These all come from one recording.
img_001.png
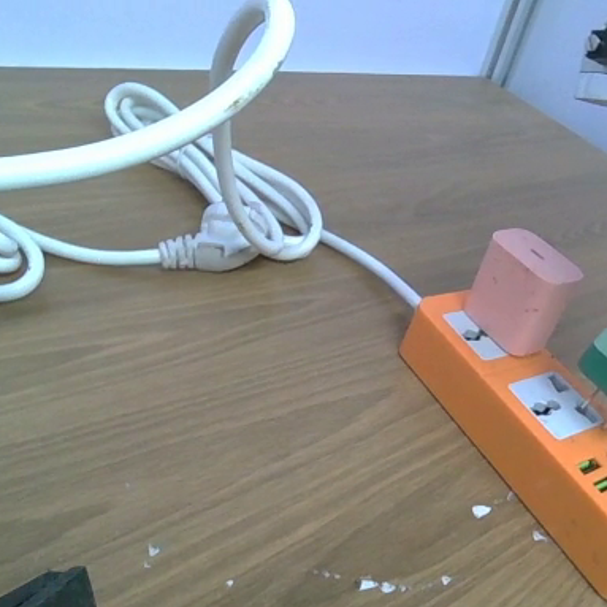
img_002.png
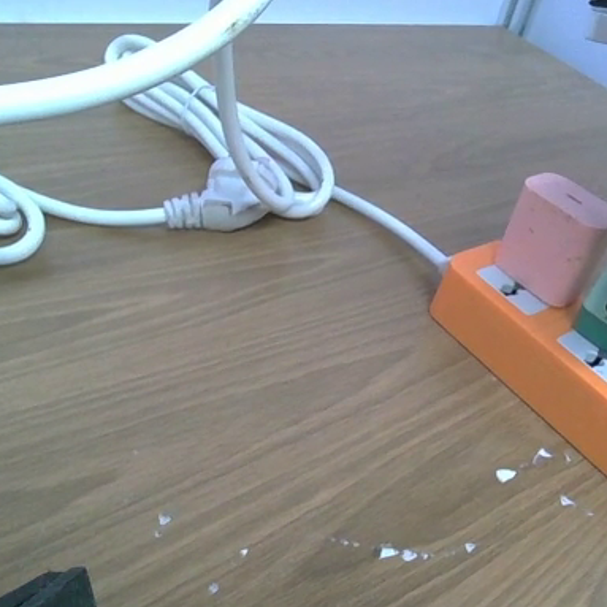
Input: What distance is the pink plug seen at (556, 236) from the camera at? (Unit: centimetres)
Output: 25.6
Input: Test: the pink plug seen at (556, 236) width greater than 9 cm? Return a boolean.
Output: False
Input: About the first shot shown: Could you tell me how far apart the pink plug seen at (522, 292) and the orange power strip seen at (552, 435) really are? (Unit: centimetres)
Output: 6.3
